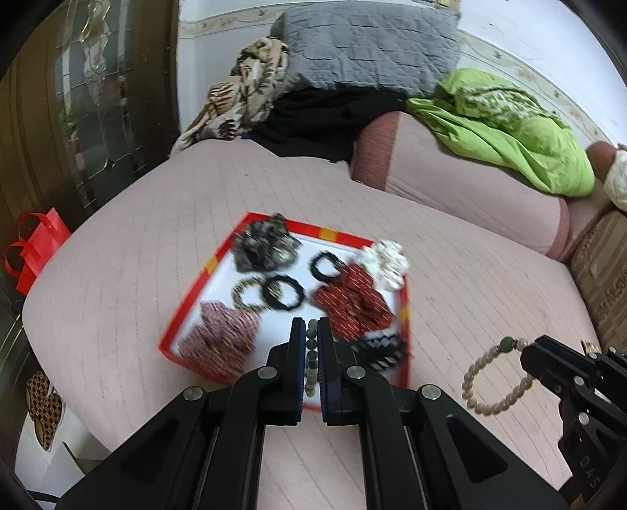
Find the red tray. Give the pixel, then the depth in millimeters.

(187,309), 261mm

